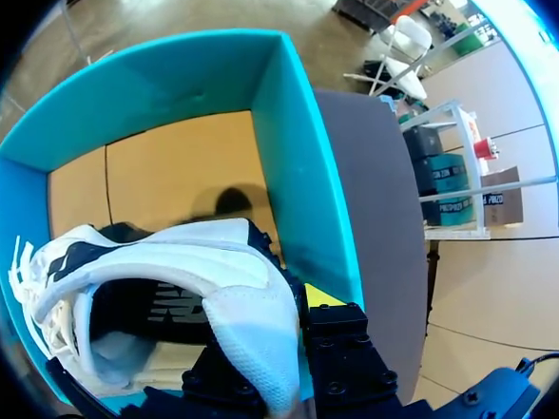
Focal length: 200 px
* **farther item, the shoebox near column 301, row 168 vs the surface at column 274, row 152:** surface at column 274, row 152
* **the surface at column 293, row 266 depth (from camera) (cm):** 22.5
* **the surface at column 390, row 158 vs the surface at column 202, row 199 closest:** surface at column 202, row 199
